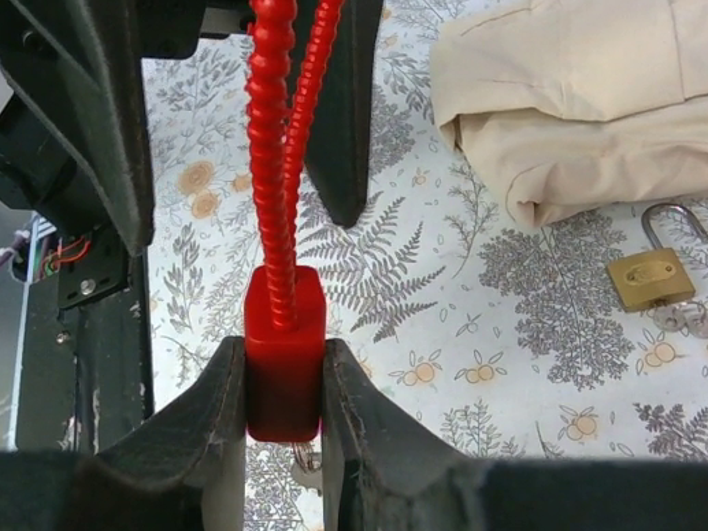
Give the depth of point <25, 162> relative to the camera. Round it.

45cm

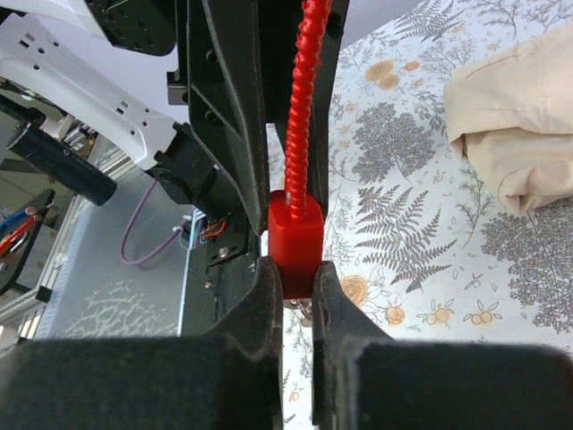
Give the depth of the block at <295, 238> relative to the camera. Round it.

13cm

